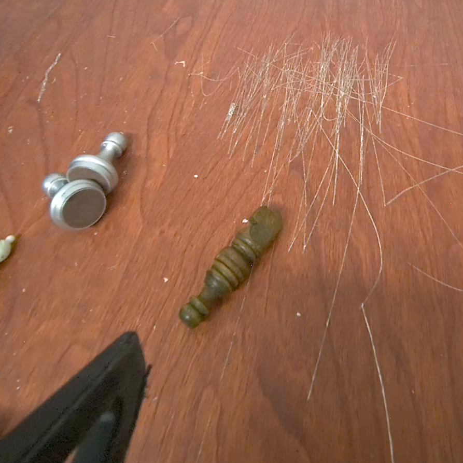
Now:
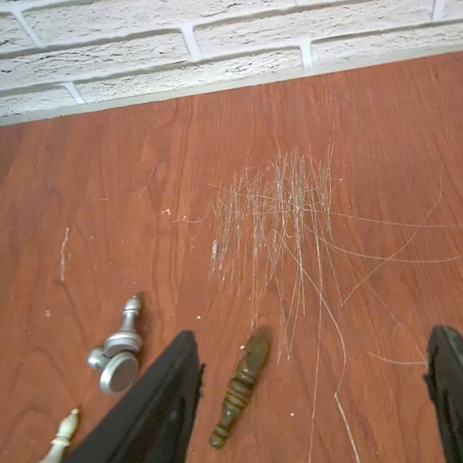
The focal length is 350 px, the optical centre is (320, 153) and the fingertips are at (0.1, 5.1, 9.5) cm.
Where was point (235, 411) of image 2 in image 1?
[223, 285]
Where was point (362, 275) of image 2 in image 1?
[416, 179]
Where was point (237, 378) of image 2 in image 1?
[234, 247]
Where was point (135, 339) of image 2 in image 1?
[108, 170]
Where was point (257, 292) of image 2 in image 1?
[276, 166]
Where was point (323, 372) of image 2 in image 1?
[348, 274]
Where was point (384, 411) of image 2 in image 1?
[428, 341]
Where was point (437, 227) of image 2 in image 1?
out of view
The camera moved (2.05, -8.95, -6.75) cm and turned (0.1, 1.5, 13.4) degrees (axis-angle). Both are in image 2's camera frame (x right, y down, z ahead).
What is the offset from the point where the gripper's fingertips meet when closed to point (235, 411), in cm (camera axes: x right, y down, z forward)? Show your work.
In image 1: (223, 285)
Lens distortion: small, but non-square pixels can throw off triangulation
Estimated depth ≈ 22.8 cm
Right of the camera ≈ -5.5 cm
Down from the camera ≈ 15.7 cm
From the fingertips = (right, down, depth) - fingertips = (-5.5, 15.7, 22.8) - (0.1, 5.1, 9.5) = (-5.6, 10.6, 13.3) cm
Between the fingers? no
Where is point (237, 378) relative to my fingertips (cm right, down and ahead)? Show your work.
In image 1: (234, 247)
Lens distortion: small, but non-square pixels can throw off triangulation
Estimated depth ≈ 23.9 cm
Right of the camera ≈ -5.6 cm
Down from the camera ≈ 14.4 cm
From the fingertips = (right, down, depth) - fingertips = (-5.6, 14.4, 23.9) - (0.1, 5.1, 9.5) = (-5.7, 9.3, 14.4) cm
Between the fingers? no
